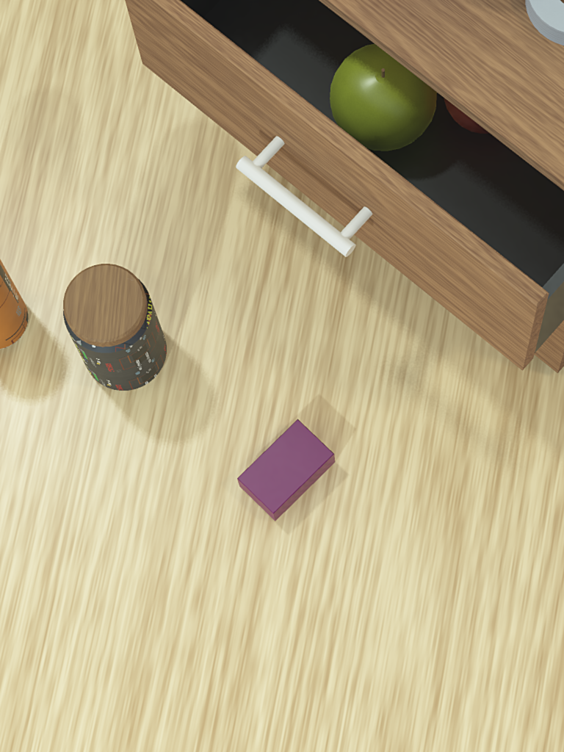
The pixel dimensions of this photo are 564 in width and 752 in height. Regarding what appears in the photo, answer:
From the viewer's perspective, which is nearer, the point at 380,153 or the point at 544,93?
the point at 544,93

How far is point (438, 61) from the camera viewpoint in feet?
4.31

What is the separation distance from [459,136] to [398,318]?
0.651 ft

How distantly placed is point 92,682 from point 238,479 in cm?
19.3

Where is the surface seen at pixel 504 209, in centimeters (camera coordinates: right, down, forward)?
(16.1, -12.1, 145.1)

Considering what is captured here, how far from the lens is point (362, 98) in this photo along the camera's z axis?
140.9cm

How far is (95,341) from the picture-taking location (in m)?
1.49

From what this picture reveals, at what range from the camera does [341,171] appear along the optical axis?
53.21 inches

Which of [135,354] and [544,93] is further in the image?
[135,354]

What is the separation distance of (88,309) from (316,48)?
259 mm

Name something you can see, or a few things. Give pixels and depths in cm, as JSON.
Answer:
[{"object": "block", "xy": [286, 470], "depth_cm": 155.4}]

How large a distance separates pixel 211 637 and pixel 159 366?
0.22 metres

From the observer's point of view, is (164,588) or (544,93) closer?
(544,93)

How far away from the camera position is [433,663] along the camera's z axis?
1.53 meters

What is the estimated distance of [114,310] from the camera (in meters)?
1.49

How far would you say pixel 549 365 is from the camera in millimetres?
1580

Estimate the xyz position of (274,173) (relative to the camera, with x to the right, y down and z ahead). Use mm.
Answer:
(-6, -168, 1655)

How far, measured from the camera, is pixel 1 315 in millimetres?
1557
